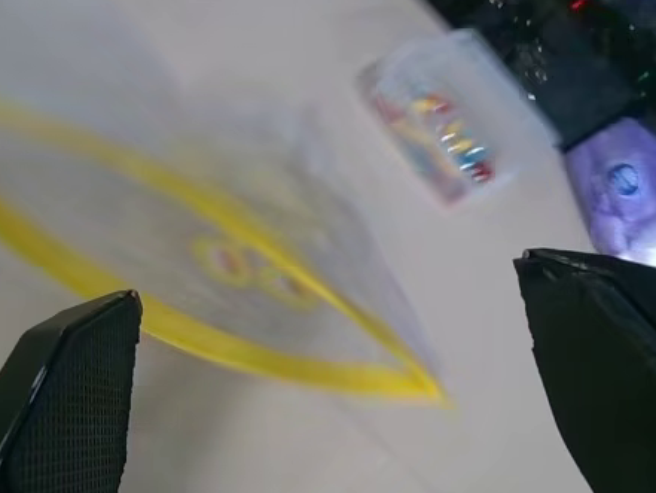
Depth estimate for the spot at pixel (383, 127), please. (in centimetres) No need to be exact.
36cm.
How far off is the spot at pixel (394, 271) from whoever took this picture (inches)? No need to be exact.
11in.
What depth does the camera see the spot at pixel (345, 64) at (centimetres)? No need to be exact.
36cm.
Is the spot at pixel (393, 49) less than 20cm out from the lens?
No.
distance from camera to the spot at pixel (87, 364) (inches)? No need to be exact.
3in.
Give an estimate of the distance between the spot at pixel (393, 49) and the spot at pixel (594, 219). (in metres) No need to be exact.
0.20m.
